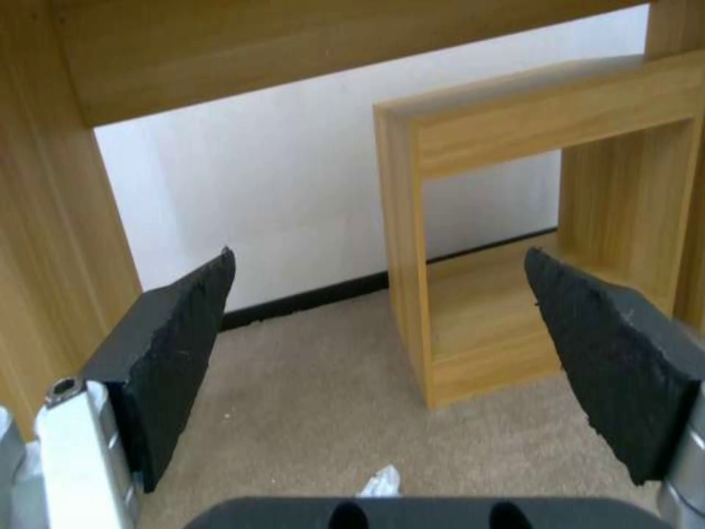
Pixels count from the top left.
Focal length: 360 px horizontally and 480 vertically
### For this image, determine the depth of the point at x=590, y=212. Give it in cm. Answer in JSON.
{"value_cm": 93.5}

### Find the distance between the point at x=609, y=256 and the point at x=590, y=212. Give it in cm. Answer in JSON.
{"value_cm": 9.8}

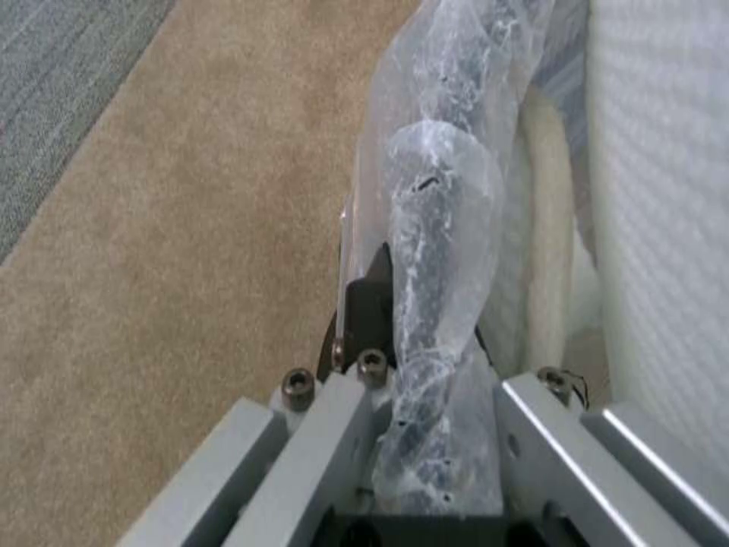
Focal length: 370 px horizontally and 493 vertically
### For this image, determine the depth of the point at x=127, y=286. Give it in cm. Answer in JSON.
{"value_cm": 39.7}

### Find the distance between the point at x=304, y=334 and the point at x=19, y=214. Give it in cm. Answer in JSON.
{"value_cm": 34.0}

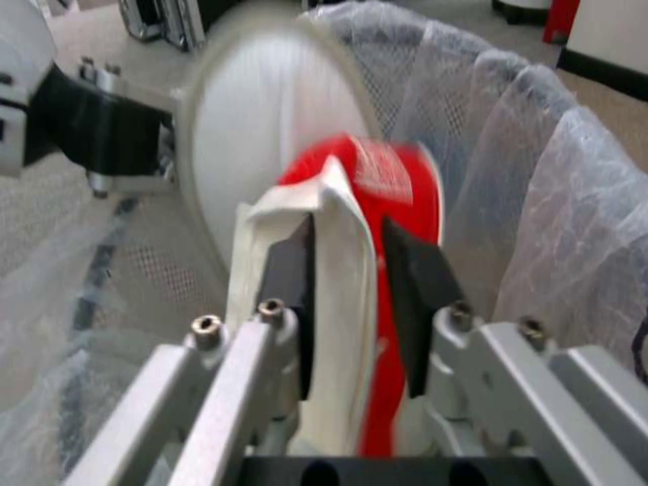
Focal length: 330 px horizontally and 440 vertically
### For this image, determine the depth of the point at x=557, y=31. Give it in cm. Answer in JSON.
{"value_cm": 115.6}

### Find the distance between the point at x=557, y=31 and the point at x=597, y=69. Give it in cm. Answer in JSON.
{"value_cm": 25.7}

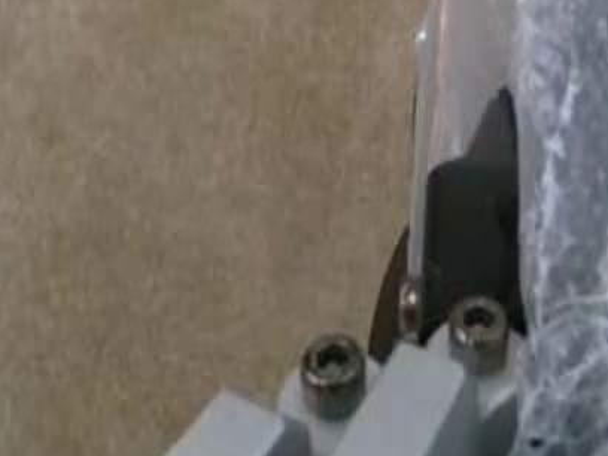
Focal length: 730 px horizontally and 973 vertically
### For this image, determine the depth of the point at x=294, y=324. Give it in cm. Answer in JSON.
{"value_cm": 44.8}

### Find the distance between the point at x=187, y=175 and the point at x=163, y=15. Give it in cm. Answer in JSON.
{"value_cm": 10.0}

